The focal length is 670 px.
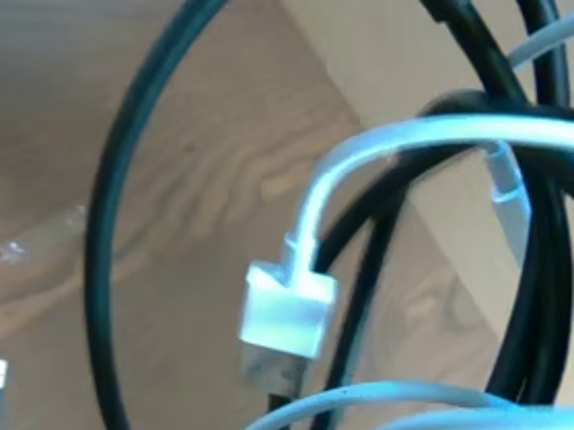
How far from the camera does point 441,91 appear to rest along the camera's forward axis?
0.787 meters

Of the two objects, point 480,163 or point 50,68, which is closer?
point 50,68

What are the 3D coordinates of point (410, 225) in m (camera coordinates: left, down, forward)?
(-0.139, 0.013, 0.795)

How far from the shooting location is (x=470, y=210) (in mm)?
804

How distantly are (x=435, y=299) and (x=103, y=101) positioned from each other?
43.2 centimetres

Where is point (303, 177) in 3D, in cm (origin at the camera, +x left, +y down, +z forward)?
(-1.3, -3.6, 66.4)

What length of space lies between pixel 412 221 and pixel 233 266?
347mm

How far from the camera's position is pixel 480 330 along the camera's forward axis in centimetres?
80.1

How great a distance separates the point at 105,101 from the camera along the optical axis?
495 millimetres

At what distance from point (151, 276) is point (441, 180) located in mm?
463

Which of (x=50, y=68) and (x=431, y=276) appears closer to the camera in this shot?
(x=50, y=68)

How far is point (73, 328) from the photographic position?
0.373m

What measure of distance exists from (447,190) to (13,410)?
599 mm

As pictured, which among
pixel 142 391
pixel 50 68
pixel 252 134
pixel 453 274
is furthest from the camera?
pixel 453 274

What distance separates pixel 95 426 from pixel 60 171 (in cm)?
16.8

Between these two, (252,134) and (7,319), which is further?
(252,134)

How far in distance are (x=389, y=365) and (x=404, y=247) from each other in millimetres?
175

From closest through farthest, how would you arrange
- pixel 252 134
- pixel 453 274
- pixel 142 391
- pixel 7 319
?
pixel 7 319 < pixel 142 391 < pixel 252 134 < pixel 453 274

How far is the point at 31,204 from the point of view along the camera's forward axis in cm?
39.4

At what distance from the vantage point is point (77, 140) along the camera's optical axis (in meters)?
0.451

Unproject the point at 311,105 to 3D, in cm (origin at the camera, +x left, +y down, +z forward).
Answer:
(-2.4, -12.0, 75.7)

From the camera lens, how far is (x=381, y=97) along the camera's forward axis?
817 millimetres

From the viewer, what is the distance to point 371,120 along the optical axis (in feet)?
2.716
